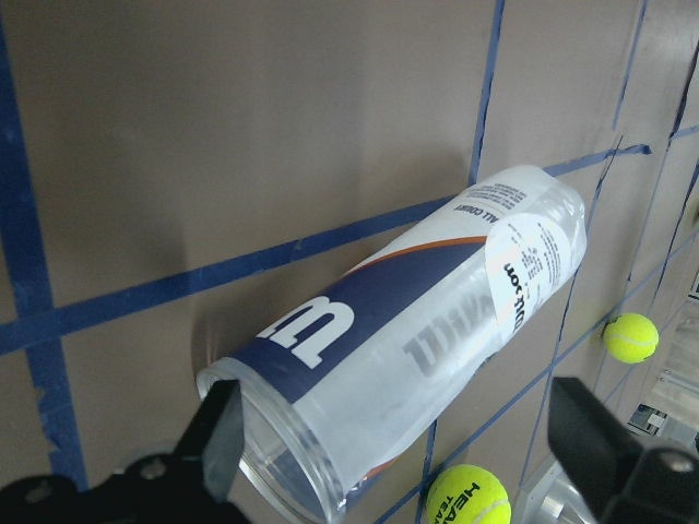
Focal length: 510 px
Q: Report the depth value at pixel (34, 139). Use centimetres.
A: The camera sees pixel (34, 139) at a depth of 13.5 centimetres.
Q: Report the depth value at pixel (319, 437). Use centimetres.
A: The camera sees pixel (319, 437) at a depth of 14.9 centimetres.
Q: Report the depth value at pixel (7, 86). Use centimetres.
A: The camera sees pixel (7, 86) at a depth of 12.6 centimetres.
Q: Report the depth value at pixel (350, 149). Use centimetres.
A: The camera sees pixel (350, 149) at a depth of 22.3 centimetres.
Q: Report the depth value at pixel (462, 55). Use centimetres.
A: The camera sees pixel (462, 55) at a depth of 26.2 centimetres.
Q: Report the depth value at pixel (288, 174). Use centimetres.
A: The camera sees pixel (288, 174) at a depth of 20.2 centimetres.
